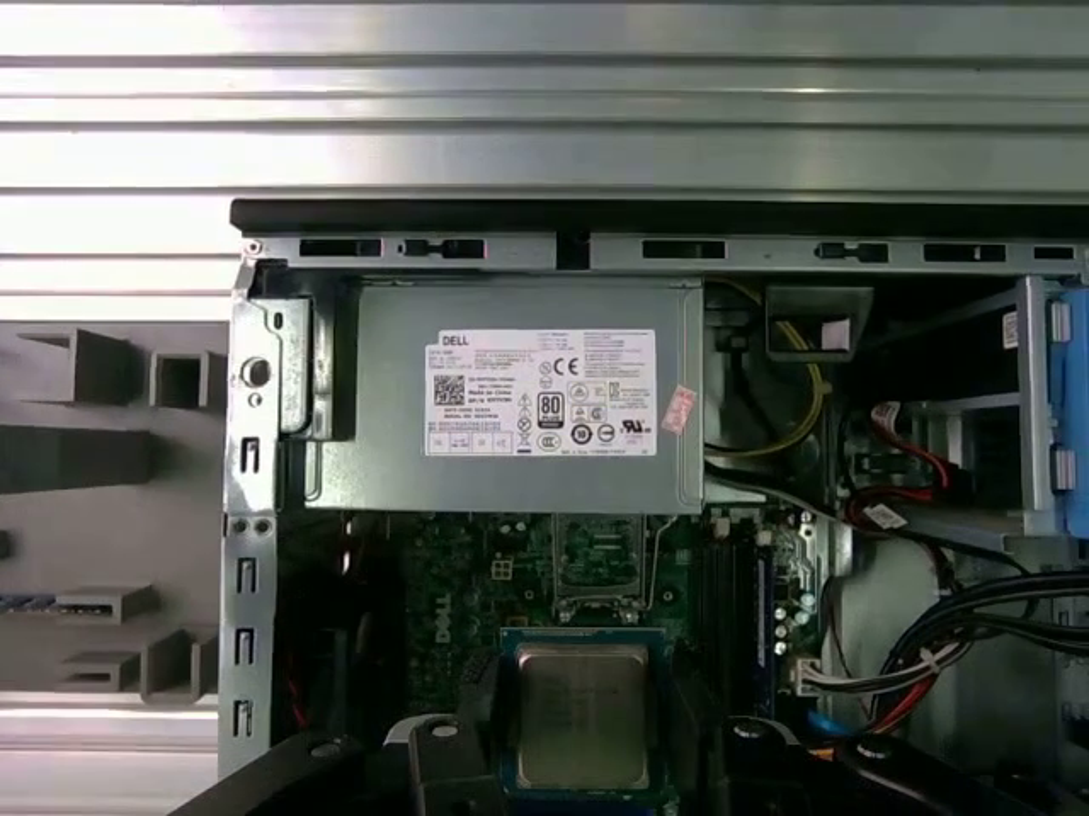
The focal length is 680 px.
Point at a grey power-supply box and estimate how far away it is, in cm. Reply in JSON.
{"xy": [535, 395], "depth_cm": 22.6}
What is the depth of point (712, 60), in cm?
39.5
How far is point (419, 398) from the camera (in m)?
0.23
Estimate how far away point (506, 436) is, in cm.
22.6
